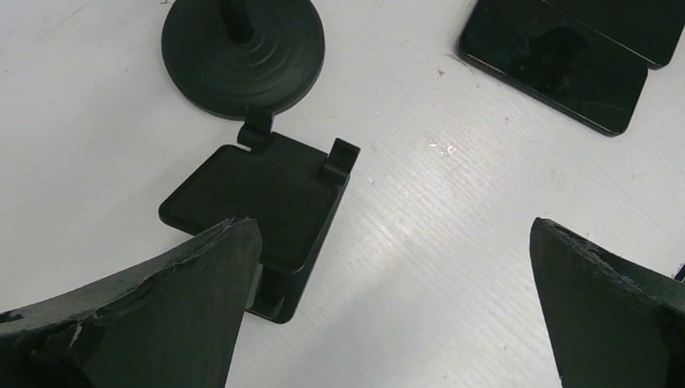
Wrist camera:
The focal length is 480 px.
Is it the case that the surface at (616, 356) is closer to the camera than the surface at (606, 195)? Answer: yes
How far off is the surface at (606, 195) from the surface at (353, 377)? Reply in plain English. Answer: The vector from the surface at (353, 377) to the surface at (606, 195) has a length of 22.7cm.
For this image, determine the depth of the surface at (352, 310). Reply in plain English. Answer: The camera depth at the surface at (352, 310) is 32.5cm.
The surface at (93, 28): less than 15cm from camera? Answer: no
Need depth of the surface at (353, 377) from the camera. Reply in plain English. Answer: The range from the camera to the surface at (353, 377) is 32.0cm.
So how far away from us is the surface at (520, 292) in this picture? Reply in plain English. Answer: From the lens, the surface at (520, 292) is about 32.8cm away.
